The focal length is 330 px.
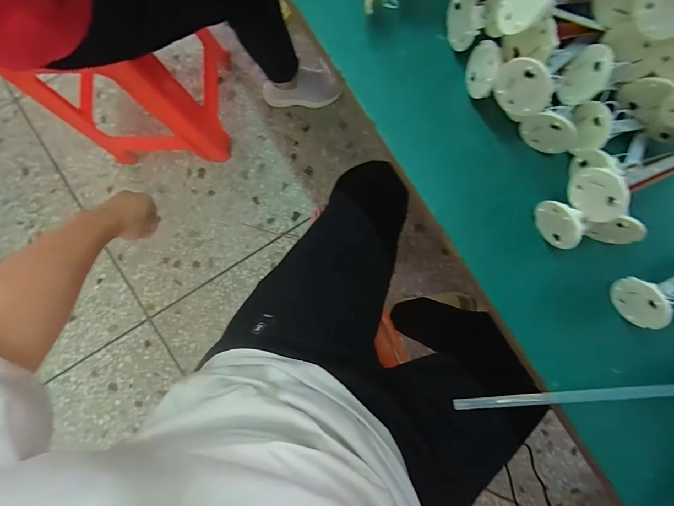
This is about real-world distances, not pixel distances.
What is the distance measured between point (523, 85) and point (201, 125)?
85.8 cm

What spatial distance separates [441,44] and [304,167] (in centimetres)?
79.5

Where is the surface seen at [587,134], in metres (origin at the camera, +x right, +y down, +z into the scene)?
(0.190, -0.090, 0.247)

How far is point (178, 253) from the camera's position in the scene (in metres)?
1.024

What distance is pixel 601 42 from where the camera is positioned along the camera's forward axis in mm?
233

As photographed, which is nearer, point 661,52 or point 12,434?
point 12,434

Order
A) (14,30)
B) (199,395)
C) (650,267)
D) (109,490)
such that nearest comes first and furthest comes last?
1. (109,490)
2. (650,267)
3. (199,395)
4. (14,30)

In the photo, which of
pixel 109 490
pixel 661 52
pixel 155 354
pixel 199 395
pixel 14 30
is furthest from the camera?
pixel 155 354

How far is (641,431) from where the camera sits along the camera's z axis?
272mm

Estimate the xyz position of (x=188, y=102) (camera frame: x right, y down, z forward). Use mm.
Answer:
(-375, -379, 821)

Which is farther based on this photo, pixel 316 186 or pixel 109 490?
pixel 316 186

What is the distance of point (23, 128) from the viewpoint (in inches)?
42.05

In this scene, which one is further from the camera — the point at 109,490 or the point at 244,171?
the point at 244,171

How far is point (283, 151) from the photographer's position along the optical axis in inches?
41.50

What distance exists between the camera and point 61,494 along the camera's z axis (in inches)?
5.37

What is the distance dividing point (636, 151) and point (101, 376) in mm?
1303

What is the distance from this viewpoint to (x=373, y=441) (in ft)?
1.120

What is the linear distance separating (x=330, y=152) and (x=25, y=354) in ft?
2.970

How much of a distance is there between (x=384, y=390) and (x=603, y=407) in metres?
0.223

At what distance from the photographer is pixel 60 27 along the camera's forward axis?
17.54 inches

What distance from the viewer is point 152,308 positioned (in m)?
1.013

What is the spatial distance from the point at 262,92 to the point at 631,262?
1057mm

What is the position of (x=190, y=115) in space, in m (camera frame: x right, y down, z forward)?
(-0.379, -0.355, 0.841)
